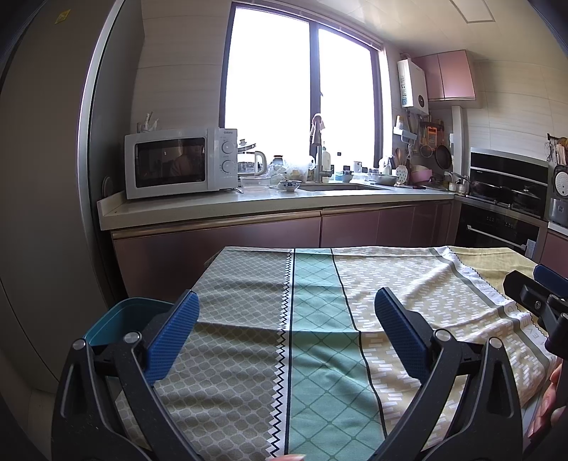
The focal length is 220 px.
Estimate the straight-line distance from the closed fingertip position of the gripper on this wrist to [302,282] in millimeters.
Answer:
251

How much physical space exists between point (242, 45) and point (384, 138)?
1.467 metres

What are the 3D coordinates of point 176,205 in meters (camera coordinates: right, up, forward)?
(-0.335, 0.072, 0.606)

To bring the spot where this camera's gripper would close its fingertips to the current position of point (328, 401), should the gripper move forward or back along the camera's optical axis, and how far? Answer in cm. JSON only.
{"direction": "forward", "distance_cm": 2.5}

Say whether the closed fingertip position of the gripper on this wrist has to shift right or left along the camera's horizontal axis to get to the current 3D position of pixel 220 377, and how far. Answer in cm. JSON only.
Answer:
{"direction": "left", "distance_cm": 6.7}

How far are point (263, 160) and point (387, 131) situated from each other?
1325 millimetres

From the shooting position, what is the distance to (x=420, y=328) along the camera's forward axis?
7.0 centimetres

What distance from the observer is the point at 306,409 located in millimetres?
148

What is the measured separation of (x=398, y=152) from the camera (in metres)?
1.711

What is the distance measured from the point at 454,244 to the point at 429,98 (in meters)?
1.515

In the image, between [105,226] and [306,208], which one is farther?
[306,208]

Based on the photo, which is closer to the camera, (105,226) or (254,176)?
(105,226)

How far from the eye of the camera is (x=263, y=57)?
116.6 cm

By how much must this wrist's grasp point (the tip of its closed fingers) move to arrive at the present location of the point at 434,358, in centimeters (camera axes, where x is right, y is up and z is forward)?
(5.4, -1.2, -7.6)

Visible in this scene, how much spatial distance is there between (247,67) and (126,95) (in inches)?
32.11

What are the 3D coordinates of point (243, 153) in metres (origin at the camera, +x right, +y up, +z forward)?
(-0.234, 0.409, 1.121)

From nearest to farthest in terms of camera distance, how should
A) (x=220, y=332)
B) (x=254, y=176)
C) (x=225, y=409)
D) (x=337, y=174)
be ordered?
(x=225, y=409) → (x=220, y=332) → (x=254, y=176) → (x=337, y=174)

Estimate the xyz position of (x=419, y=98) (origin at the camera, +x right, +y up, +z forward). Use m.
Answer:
(1.297, 1.271, 1.551)

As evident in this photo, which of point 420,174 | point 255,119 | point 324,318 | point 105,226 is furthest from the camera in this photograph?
point 420,174

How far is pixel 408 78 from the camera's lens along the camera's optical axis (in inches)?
57.57

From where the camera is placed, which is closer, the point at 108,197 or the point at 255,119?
the point at 108,197

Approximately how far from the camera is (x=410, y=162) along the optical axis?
1.789 meters

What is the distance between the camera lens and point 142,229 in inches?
21.26

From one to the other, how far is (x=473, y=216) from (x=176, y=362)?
6.380 feet

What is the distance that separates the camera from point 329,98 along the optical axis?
1.481m

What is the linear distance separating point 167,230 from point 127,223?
0.126 metres

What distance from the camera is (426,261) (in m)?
0.448
